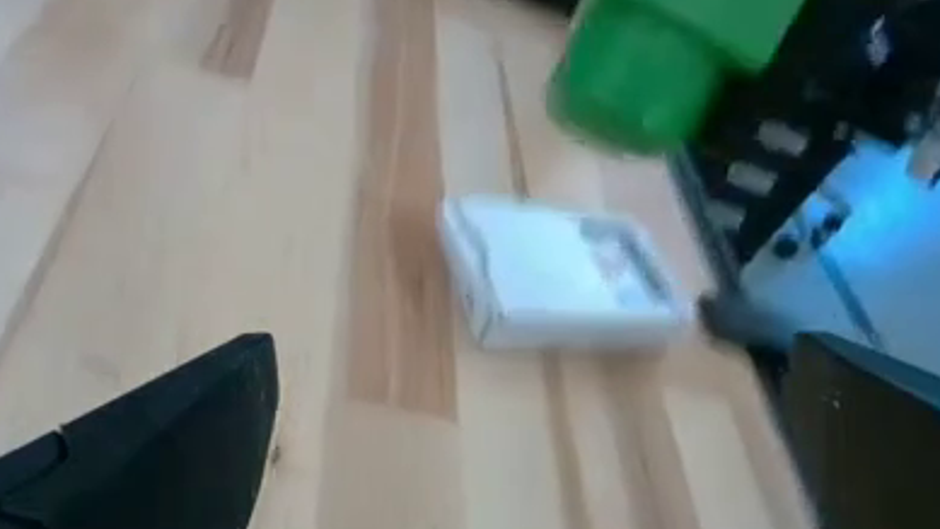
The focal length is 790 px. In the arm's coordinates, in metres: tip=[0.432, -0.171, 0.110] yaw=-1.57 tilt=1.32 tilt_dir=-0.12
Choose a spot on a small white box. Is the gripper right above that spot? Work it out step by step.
Small white box: at (561, 283)
Where the gripper would land: below the image
Gap right in the image ≈ 0.063 m
Gap up in the image ≈ 0.148 m
Image right, in the arm's axes = (cos(yaw), sin(yaw)) = (cos(-1.57), sin(-1.57)) = (0.001, -1.000)
Image up, in the arm's axes = (-sin(yaw), cos(yaw)) = (1.000, 0.001)
Move = gap right × image right + gap up × image up = 0.063 × (0.001, -1.000) + 0.148 × (1.000, 0.001) = (0.148, -0.063) m
Target = tip + move = (0.432, -0.171) + (0.148, -0.063) = (0.580, -0.234) m
Length of the move = √(0.148² + (-0.063)²) = 0.161 m
Lined up (within 0.02 m)? 0.161 ≥ 0.02, so no
